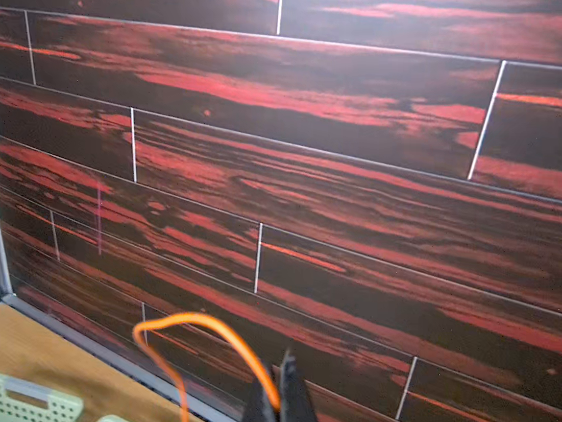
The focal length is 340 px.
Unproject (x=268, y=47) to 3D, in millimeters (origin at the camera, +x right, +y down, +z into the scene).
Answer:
(-15, -179, 382)

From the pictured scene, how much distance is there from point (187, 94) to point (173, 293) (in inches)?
12.64

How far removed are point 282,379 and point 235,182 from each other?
0.392 m

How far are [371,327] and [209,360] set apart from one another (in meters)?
0.309

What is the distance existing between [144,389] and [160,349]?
2.84 inches

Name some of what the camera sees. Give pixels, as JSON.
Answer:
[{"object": "orange cable", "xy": [198, 318]}]

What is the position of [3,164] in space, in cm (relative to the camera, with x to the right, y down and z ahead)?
(-57.6, -9.3, 69.4)

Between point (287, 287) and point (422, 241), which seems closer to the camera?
point (422, 241)

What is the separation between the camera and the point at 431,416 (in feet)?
1.572

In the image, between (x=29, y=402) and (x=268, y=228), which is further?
(x=29, y=402)

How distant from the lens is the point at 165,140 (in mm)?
490

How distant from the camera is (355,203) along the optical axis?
410 millimetres

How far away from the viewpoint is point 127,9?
1.442 ft

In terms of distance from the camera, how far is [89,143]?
21.98 inches

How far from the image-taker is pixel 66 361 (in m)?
0.700

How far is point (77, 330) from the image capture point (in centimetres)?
77.8

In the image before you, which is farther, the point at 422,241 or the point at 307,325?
the point at 307,325

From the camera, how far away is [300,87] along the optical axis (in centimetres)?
38.4
